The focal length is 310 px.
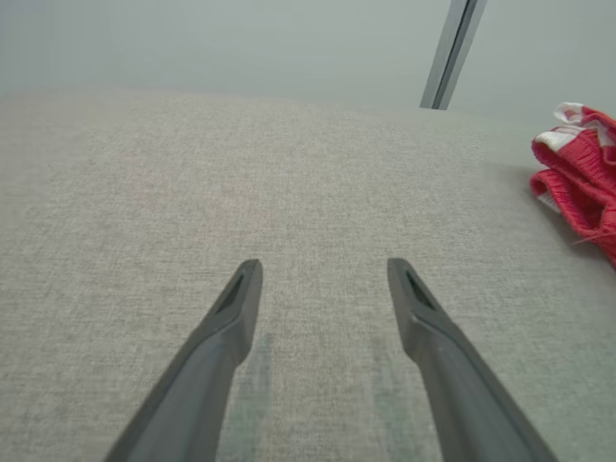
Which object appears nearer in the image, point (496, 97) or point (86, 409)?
point (86, 409)

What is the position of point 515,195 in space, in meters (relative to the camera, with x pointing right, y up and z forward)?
(0.149, 0.026, 0.215)

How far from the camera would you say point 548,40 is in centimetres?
56.8

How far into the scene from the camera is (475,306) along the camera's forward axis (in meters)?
0.15

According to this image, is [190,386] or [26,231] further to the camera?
[26,231]

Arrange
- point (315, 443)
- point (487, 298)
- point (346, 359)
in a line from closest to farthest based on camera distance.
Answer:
point (315, 443)
point (346, 359)
point (487, 298)

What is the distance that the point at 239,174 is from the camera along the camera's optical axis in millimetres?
216

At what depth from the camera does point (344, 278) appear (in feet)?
0.51

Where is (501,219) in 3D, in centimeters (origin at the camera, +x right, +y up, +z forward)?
(12.5, 0.7, 19.4)

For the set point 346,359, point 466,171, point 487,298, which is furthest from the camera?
point 466,171

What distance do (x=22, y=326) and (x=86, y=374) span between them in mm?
39

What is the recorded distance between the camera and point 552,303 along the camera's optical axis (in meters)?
0.15

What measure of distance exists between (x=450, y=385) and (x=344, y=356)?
7.1cm

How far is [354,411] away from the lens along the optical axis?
113 mm

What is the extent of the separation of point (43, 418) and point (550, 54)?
850mm

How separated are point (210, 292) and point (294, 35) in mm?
555

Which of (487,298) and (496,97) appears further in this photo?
(496,97)

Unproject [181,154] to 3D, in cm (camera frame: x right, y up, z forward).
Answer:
(-8.9, 5.4, 23.3)

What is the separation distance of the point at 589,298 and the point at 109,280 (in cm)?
24.1

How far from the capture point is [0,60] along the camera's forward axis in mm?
569

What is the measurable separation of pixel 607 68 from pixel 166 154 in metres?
0.85

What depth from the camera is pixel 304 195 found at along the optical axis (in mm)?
201

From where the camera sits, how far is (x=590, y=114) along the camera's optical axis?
0.605ft
